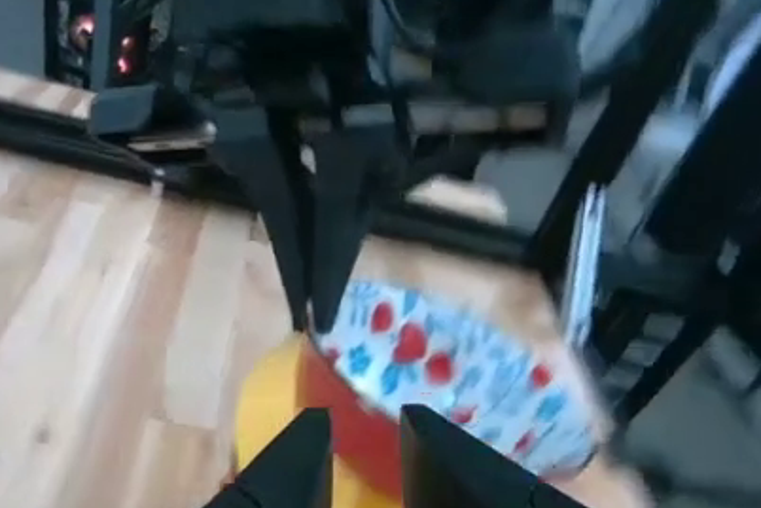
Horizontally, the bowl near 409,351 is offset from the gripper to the right.
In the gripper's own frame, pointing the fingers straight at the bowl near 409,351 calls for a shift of 1.2 inches to the right and 1.7 inches down.
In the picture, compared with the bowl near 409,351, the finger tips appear lower.
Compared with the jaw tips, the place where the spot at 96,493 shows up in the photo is lower.
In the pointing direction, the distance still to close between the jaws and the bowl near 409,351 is 5.9 inches.
